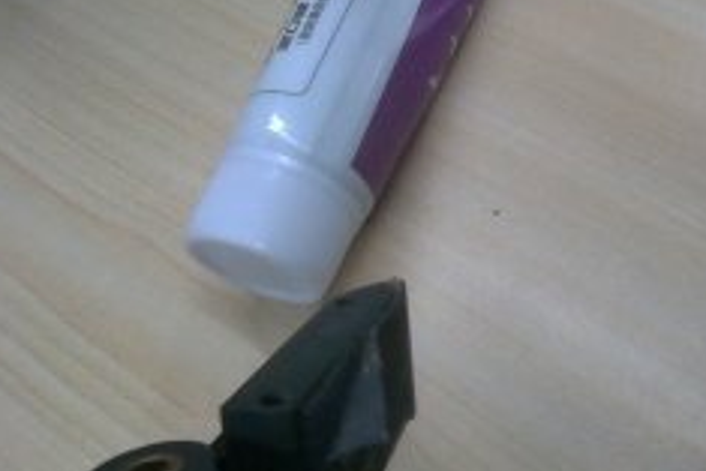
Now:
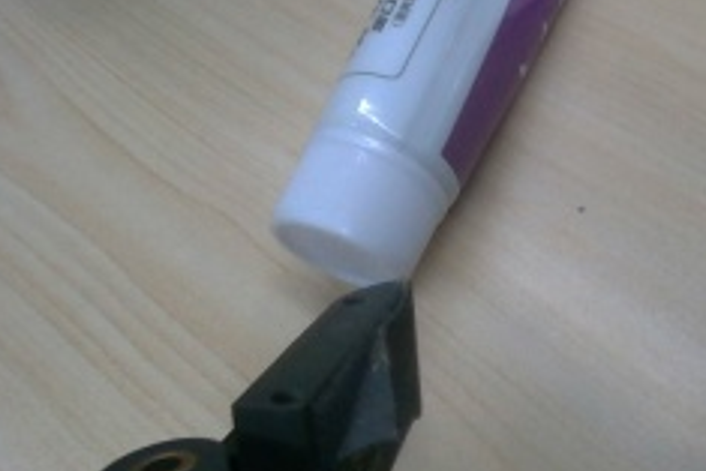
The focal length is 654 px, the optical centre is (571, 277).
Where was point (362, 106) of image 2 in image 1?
[271, 123]
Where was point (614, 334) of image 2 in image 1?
[532, 329]
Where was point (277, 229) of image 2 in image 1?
[193, 248]
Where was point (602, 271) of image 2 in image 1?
[518, 270]
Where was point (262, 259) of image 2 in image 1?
[184, 279]
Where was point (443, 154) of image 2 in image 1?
[353, 166]
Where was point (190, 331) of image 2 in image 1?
[113, 355]
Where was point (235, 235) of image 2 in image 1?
[156, 258]
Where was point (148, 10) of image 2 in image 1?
[57, 39]
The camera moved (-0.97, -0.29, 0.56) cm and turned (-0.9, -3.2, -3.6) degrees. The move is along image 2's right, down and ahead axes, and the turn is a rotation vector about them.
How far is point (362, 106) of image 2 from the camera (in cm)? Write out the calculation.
Match in image 1: (271, 123)
Lens distortion: small
With the camera's turn undone = (271, 123) rotated by (0.9, 3.2, 3.6) degrees = (323, 99)
Shift in x = 323 − 362 = -39 px
Pixels from centre = 323 − 571 = -248 px
Depth = (focal length × move right − pixels from centre × move ahead) ÷ shift = (654 × (-0.97) − (-248) × 0.56) ÷ (-39) = (-634.38 − (-138.88)) ÷ (-39) = -495.5 ÷ (-39) = 12.7 cm
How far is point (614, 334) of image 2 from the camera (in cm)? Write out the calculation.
Match in image 1: (532, 329)
Lens distortion: small
With the camera's turn undone = (532, 329) rotated by (0.9, 3.2, 3.6) degrees = (566, 317)
Shift in x = 566 − 614 = -48 px
Pixels from centre = 566 − 571 = -5 px
Depth = (focal length × move right − pixels from centre × move ahead) ÷ shift = (654 × (-0.97) − (-5) × 0.56) ÷ (-48) = (-634.38 − (-2.8)) ÷ (-48) = -631.58 ÷ (-48) = 13.2 cm
